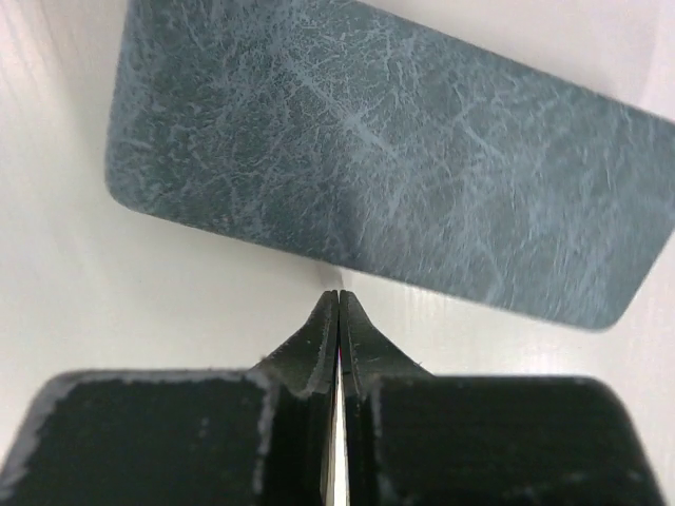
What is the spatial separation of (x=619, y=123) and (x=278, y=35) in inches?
3.61

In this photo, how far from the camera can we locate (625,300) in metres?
0.128

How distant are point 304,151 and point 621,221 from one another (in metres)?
0.093

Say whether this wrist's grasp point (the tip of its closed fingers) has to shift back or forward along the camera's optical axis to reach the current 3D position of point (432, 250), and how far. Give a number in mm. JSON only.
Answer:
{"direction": "back", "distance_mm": 32}

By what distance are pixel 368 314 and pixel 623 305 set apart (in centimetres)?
8.5

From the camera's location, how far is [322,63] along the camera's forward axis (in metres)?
0.100

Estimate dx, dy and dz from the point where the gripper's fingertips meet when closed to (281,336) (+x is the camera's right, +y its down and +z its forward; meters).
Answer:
(-0.023, 0.015, 0.011)

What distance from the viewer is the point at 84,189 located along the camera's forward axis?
0.451 feet

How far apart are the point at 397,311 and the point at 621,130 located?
92 millimetres

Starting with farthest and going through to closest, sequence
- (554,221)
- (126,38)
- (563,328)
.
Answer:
(563,328), (554,221), (126,38)

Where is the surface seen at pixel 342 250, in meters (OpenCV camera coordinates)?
(0.000, -0.001, 0.116)

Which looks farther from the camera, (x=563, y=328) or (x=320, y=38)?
(x=563, y=328)

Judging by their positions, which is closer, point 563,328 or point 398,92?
point 398,92

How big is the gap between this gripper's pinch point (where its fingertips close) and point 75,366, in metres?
0.106

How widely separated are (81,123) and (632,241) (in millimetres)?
174

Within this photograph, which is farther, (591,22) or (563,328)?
(563,328)

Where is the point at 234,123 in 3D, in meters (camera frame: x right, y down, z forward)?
(-0.027, -0.033, 0.103)

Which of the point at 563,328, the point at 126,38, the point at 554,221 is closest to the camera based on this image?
the point at 126,38

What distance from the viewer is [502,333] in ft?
0.548

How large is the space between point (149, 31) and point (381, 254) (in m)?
0.080

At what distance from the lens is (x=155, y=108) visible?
0.100m

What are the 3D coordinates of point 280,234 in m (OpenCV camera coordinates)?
(-0.017, -0.006, 0.113)

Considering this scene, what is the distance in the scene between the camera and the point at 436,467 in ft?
0.096

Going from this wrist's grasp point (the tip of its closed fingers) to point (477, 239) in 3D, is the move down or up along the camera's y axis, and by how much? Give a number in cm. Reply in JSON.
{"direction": "up", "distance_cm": 2.1}

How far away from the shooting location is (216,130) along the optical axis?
4.06 inches

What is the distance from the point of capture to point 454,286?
122mm

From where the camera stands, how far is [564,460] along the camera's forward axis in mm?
29
